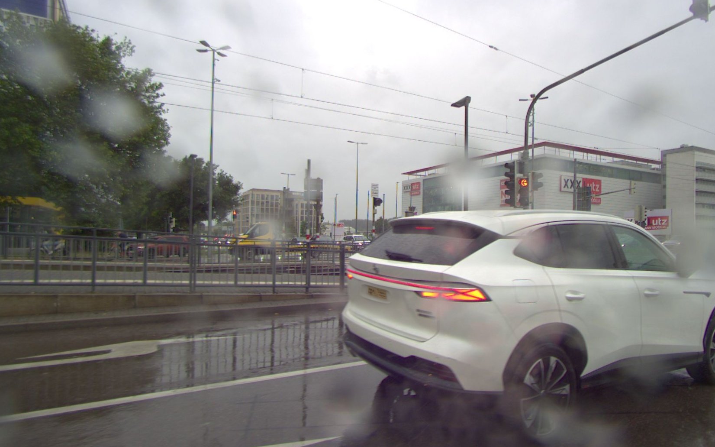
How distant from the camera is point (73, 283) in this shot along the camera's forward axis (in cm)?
672

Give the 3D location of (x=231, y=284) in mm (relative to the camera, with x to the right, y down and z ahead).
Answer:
(-2233, 1046, 7654)

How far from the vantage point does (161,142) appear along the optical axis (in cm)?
3358

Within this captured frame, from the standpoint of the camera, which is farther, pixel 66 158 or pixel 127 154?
pixel 127 154

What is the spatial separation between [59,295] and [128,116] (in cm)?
2986

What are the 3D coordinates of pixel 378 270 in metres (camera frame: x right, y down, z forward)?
(0.16, 0.34, 3.20)

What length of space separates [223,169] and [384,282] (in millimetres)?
53858

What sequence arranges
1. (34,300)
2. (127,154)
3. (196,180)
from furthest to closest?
(196,180) > (127,154) > (34,300)

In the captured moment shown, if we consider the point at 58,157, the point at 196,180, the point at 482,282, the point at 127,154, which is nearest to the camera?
the point at 482,282

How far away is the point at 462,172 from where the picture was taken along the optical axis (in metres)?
10.5

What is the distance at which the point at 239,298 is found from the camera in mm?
7514

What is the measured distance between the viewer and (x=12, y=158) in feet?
98.0

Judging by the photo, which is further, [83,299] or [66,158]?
[66,158]

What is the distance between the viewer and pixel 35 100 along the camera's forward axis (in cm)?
3227

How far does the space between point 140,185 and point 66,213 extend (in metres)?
5.19

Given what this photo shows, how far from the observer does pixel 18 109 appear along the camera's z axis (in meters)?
29.8

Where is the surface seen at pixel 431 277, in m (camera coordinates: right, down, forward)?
(0.49, 0.35, 2.79)

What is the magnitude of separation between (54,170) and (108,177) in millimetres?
4746

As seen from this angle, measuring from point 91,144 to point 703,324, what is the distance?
35856mm

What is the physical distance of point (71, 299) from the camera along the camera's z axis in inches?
253

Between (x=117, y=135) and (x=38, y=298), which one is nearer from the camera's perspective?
(x=38, y=298)

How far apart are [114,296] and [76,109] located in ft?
101

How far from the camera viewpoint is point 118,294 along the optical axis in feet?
22.1
